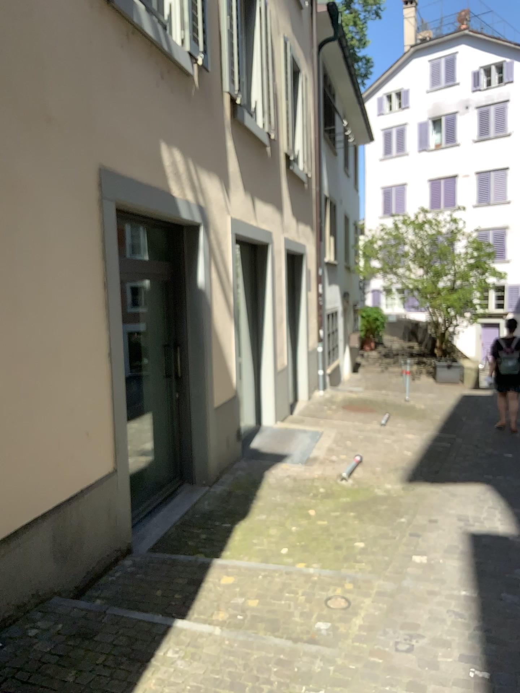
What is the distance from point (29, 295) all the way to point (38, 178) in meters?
0.61

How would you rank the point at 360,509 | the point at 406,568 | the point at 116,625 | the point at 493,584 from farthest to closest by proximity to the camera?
the point at 360,509, the point at 406,568, the point at 493,584, the point at 116,625

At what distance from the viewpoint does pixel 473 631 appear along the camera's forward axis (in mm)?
2863

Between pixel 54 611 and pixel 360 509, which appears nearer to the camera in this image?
pixel 54 611

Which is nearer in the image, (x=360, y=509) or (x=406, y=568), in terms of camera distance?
(x=406, y=568)

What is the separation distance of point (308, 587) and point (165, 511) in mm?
1841

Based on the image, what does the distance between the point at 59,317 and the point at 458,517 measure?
3.36 m

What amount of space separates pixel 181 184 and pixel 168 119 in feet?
1.72

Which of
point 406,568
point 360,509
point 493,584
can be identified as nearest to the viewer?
point 493,584

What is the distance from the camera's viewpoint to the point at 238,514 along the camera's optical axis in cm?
482

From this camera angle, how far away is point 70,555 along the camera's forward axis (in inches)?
128

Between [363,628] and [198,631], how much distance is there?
817 mm

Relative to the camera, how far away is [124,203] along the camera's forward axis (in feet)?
13.1

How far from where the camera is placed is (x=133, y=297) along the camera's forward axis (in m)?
4.77

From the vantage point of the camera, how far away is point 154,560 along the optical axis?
3861 millimetres

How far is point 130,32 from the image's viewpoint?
13.3 feet

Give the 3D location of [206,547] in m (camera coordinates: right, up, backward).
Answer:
(-0.39, -1.42, -4.10)

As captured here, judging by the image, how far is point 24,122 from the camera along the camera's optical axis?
2.91m

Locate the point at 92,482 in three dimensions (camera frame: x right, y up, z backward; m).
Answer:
(-1.02, -0.83, -3.51)

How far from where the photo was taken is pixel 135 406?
192 inches

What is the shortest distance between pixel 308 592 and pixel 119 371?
6.03ft

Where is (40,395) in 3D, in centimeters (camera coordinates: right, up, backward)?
(-115, -27, -305)

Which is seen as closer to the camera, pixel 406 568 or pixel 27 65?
pixel 27 65
